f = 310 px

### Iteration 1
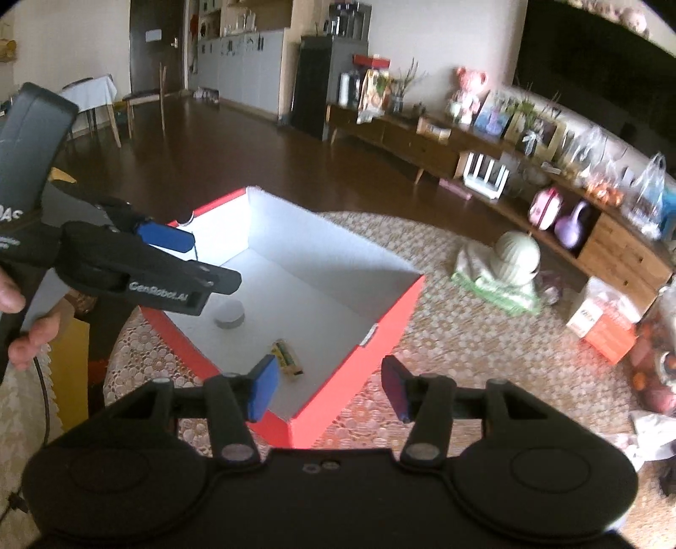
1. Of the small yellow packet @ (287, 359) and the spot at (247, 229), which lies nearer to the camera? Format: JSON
{"answer": "small yellow packet @ (287, 359)"}
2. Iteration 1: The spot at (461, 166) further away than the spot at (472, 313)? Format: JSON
{"answer": true}
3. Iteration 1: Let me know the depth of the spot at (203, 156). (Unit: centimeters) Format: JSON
{"answer_cm": 211.4}

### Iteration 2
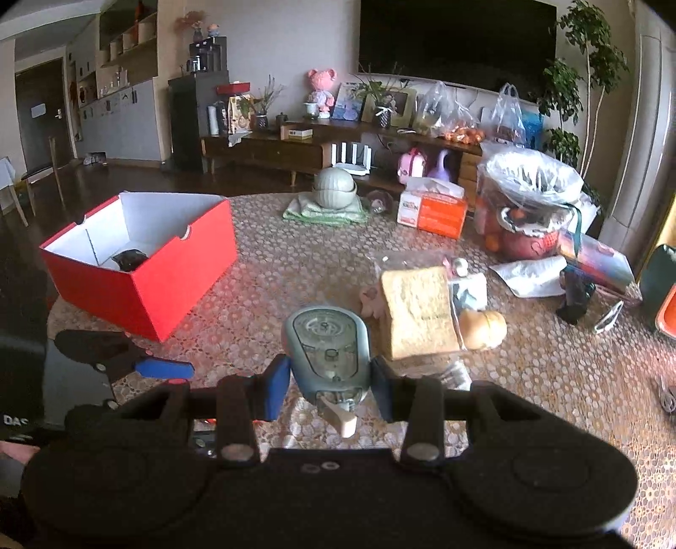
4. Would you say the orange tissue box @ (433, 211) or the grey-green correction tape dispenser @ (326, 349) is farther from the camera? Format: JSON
{"answer": "orange tissue box"}
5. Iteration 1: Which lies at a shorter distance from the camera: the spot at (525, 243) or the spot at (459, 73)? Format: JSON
{"answer": "spot at (525, 243)"}
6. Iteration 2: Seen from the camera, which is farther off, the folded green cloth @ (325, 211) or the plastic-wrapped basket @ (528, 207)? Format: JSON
{"answer": "folded green cloth"}
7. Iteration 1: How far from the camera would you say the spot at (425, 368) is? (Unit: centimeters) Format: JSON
{"answer_cm": 36.5}
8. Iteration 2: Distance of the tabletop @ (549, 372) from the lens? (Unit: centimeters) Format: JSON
{"answer_cm": 32.5}
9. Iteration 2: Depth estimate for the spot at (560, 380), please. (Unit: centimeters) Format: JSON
{"answer_cm": 31.4}
